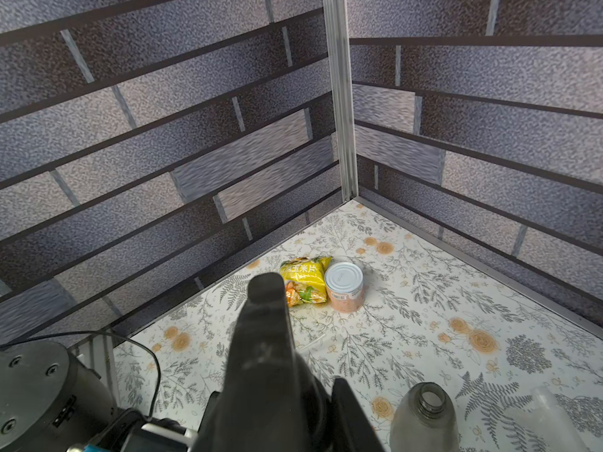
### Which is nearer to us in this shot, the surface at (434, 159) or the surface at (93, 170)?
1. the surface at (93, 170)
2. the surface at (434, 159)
1

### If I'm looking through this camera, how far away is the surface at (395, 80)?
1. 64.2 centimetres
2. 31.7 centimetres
1

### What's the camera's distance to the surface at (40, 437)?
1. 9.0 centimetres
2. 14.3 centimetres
2

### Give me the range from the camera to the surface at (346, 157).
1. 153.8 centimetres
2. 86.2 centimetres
2

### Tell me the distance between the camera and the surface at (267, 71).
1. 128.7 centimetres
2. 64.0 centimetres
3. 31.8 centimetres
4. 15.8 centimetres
2

